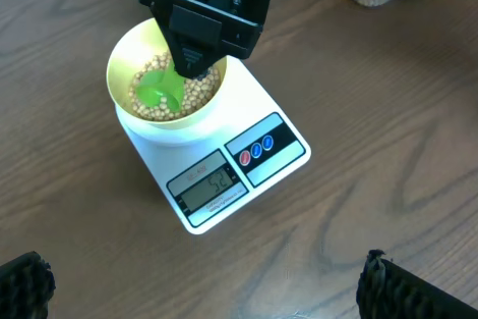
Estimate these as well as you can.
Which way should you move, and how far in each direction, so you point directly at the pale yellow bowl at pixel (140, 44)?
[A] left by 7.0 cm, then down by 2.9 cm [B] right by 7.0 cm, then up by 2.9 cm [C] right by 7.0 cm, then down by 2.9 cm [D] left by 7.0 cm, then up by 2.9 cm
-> [D]
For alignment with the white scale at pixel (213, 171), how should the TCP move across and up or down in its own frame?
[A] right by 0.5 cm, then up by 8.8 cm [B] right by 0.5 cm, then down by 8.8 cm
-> [B]
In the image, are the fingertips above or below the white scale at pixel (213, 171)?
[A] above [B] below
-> [B]
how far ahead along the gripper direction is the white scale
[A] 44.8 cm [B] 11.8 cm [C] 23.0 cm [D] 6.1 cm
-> [C]
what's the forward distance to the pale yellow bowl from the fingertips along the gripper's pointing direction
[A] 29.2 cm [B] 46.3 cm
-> [A]
